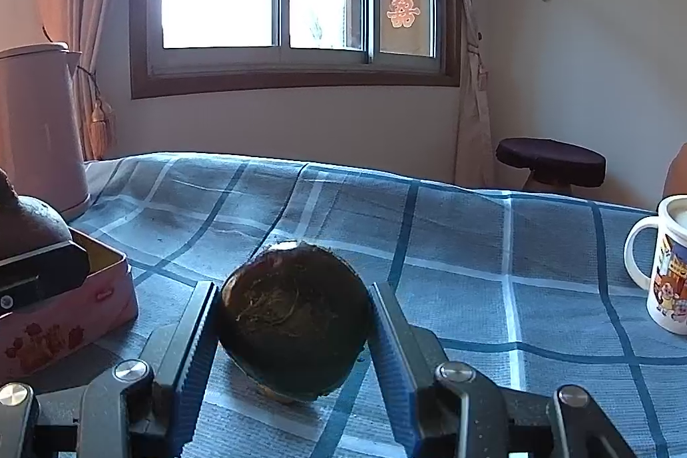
Is the breadth of the dark brown round fruit near (297, 311) smaller than 9.4 centimetres? Yes or no?
Yes

Estimate how far from the lens the box is. [cm] Roughly is fine. Write numbers in words.
Twenty-one centimetres

Estimate the distance from the camera to the dark brown round fruit near (297, 311). [cm] Roughly is fine. Write numbers in words.
Ten centimetres

How far is the box near (31, 339) to the dark brown round fruit near (297, 311) (cm)? Roughly is fine. Write numbers in words.
Twenty-one centimetres

